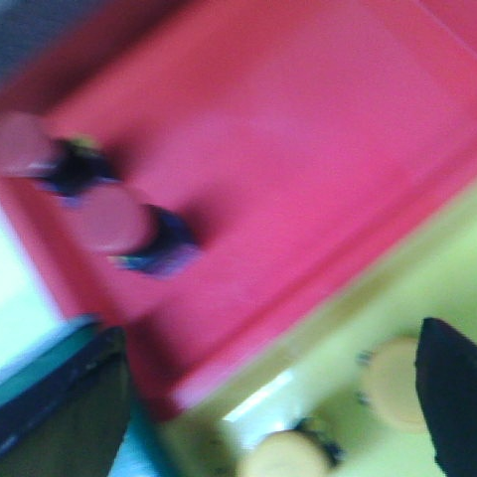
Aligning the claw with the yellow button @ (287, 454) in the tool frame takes 0 cm right and 9 cm down.
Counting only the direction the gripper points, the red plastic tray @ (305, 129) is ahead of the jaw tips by 22 cm.
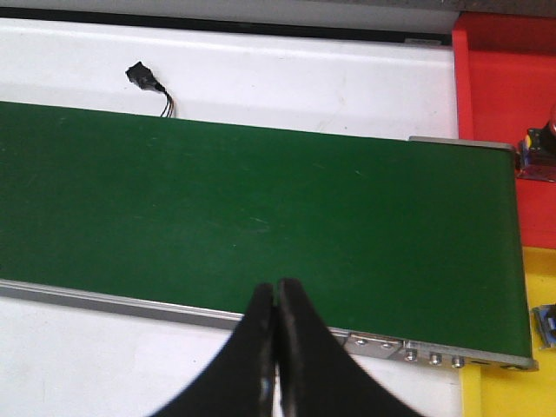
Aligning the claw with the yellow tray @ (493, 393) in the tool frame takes 15 cm right and 17 cm down.
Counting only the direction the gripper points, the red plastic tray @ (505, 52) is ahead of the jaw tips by 38 cm.
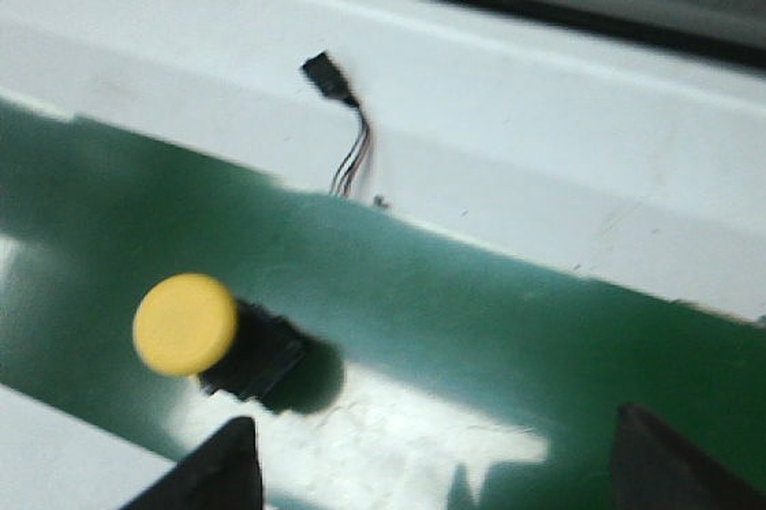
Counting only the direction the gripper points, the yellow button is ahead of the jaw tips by 12 cm.
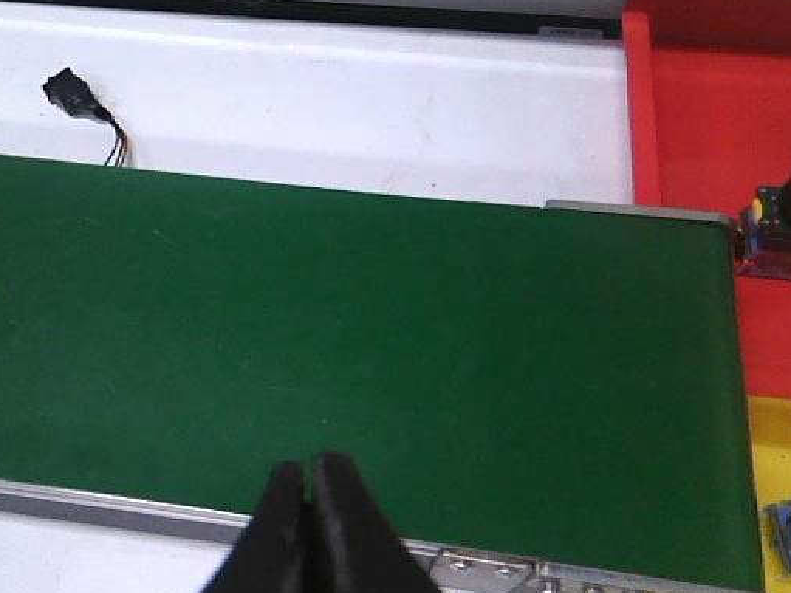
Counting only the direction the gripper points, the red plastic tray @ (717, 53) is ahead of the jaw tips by 38 cm.
